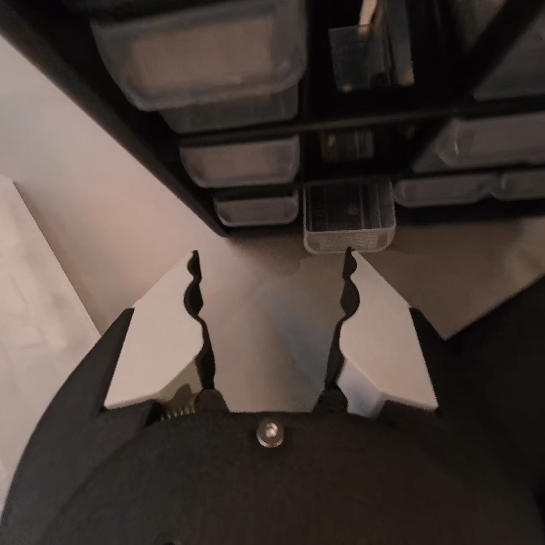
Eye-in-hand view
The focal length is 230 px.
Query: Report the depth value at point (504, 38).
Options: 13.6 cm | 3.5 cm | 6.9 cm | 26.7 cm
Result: 6.9 cm
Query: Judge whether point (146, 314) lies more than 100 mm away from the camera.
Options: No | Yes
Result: No
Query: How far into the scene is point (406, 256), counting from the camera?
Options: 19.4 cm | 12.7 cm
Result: 19.4 cm
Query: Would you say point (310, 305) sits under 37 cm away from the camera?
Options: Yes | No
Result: Yes
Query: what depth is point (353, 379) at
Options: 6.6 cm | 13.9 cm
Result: 6.6 cm
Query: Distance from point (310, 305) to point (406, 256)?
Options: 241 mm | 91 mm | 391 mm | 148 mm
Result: 91 mm
